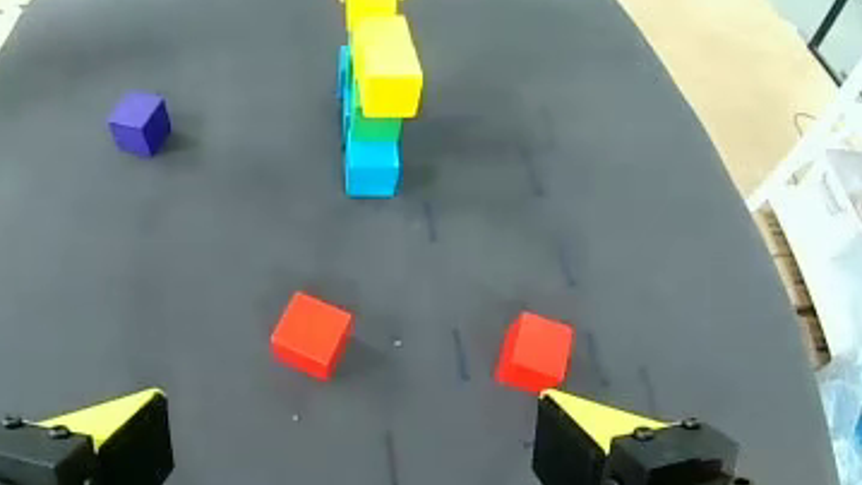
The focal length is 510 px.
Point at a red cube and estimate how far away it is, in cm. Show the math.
Pixel: (310, 334)
Edge pixels: (279, 320), (342, 351)
Apparent size = √((342 − 279)² + (351 − 320)²) = 70 px
True size ≈ 3.3 cm
Distance = focal length × true size ÷ apparent size = 510 × 3.3 ÷ 70 = 24.0 cm
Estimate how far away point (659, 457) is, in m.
0.062
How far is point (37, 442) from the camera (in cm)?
6.2
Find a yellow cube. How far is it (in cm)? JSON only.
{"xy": [390, 80], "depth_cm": 25.7}
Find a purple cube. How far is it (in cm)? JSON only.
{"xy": [140, 123], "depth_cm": 30.1}
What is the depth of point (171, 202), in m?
0.305
